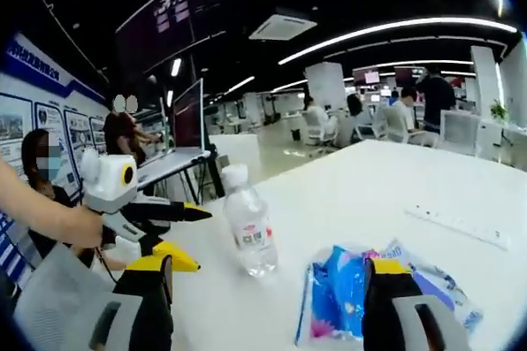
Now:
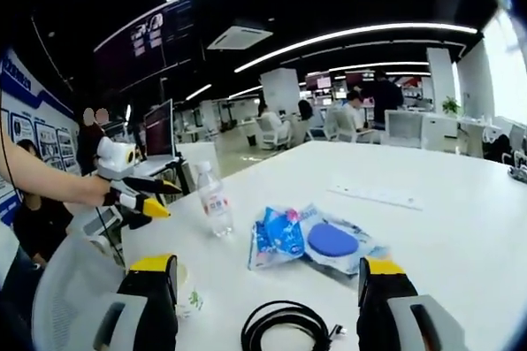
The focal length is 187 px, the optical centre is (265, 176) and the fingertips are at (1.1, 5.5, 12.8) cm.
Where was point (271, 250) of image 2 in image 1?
[335, 323]
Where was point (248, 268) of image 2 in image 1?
[295, 343]
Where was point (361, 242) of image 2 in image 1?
[456, 305]
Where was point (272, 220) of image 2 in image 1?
[342, 267]
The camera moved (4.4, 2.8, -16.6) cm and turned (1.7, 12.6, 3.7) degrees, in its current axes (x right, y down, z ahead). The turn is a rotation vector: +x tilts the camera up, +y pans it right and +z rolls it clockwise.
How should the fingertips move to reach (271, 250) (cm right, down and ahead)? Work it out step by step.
In image 1: (335, 323)
Lens distortion: too large to triangulate
Depth by eye ≈ 29.2 cm
Right of the camera ≈ 0.9 cm
Down from the camera ≈ 12.2 cm
Offset = (right, down, depth) - fingertips = (0.9, 12.2, 29.2) - (1.1, 5.5, 12.8) = (-0.2, 6.7, 16.4) cm
Would closing now pinch that exact spot? no
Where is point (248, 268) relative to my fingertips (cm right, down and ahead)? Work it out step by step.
In image 1: (295, 343)
Lens distortion: too large to triangulate
Depth by eye ≈ 31.3 cm
Right of the camera ≈ -3.2 cm
Down from the camera ≈ 16.8 cm
Offset = (right, down, depth) - fingertips = (-3.2, 16.8, 31.3) - (1.1, 5.5, 12.8) = (-4.3, 11.3, 18.5) cm
Would closing now pinch that exact spot? no
